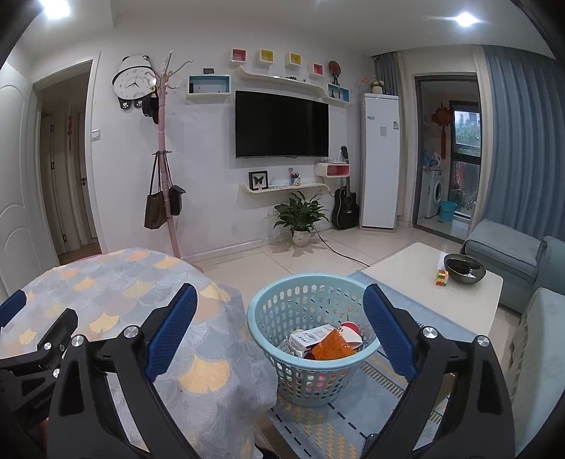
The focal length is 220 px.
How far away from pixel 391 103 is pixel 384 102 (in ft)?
0.30

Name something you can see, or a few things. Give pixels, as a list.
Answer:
- light-blue laundry basket [260, 320]

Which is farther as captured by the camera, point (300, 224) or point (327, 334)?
point (300, 224)

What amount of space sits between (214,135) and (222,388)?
6.154 ft

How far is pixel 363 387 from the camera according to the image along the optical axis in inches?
16.35

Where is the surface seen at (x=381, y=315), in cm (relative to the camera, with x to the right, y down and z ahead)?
(4.6, 3.9, 8.7)

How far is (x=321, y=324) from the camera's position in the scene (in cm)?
52.7

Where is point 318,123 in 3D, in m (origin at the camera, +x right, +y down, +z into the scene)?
(0.393, -1.148, 2.127)

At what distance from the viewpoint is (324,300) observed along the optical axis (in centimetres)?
50.6

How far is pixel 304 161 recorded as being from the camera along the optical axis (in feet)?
7.37

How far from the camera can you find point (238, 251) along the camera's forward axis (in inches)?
82.57

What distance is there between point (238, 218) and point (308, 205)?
68.0cm

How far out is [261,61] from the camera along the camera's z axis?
1614 millimetres

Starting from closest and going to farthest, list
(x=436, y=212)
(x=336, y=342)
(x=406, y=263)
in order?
(x=336, y=342)
(x=406, y=263)
(x=436, y=212)

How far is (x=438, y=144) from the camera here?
3.06 m

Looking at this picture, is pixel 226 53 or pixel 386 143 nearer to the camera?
pixel 226 53

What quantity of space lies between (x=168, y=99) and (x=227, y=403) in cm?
195.0

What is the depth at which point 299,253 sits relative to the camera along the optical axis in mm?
2061
